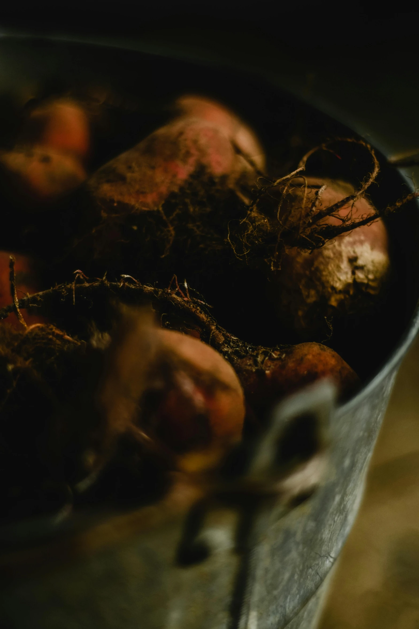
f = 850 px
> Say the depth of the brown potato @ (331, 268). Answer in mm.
Approximately 478 mm
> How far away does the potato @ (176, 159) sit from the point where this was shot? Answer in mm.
Approximately 512 mm
